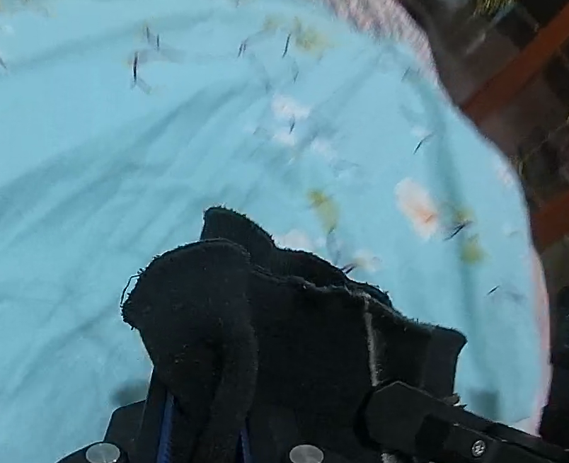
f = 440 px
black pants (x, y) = (284,322)
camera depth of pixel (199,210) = 208 millimetres
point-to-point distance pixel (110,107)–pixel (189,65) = 75 millimetres
